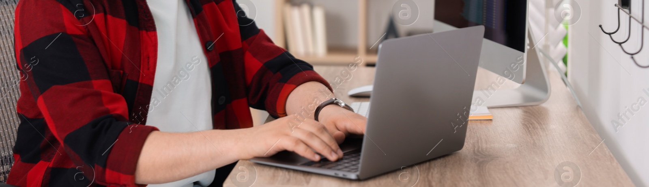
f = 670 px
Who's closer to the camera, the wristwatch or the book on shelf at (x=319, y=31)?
the wristwatch

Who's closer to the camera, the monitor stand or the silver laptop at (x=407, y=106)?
the silver laptop

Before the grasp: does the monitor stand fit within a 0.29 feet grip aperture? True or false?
false

